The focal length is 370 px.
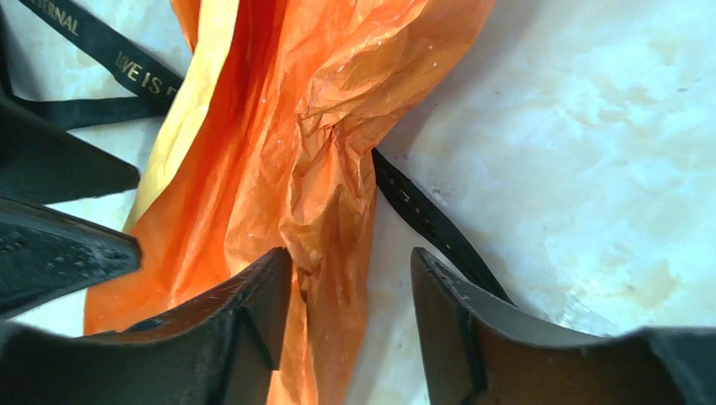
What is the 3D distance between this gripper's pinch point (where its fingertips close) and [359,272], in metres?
0.009

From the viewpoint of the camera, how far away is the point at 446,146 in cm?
16.8

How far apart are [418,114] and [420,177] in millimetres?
30

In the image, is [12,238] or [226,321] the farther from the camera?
[12,238]

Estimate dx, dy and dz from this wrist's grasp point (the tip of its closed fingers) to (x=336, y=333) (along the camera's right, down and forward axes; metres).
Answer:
(-0.005, 0.033, 0.002)

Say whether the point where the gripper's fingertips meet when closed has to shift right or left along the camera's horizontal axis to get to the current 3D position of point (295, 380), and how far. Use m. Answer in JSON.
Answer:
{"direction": "left", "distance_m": 0.021}

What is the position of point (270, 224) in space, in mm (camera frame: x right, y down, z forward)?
(-37, 8, 152)

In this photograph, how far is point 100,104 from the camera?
243 millimetres

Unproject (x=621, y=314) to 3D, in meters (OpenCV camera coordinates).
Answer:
(0.105, 0.044, 0.145)

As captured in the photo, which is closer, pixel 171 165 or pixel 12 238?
pixel 12 238

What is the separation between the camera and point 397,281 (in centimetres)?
17.6

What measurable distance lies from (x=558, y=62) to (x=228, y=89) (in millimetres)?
138

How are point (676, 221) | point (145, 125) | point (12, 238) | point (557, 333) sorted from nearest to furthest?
point (557, 333)
point (12, 238)
point (676, 221)
point (145, 125)

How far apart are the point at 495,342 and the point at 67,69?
327mm

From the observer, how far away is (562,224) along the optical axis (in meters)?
0.151

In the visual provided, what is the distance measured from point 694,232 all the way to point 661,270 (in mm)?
18

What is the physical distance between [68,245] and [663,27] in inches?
9.20

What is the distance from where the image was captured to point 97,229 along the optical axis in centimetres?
13.4

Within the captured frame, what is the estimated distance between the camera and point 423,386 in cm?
17.2

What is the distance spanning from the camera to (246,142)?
0.539 ft

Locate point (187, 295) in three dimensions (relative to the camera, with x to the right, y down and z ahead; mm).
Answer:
(-87, 46, 184)

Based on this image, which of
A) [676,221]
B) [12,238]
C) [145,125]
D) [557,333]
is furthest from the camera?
[145,125]

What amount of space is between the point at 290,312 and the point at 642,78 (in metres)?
0.165

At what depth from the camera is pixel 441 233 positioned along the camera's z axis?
0.165 meters

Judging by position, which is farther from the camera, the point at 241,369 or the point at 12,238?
the point at 12,238

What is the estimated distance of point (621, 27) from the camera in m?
0.144

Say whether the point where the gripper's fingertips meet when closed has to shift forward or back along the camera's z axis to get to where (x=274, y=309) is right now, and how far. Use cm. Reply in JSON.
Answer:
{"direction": "back", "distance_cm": 3.0}
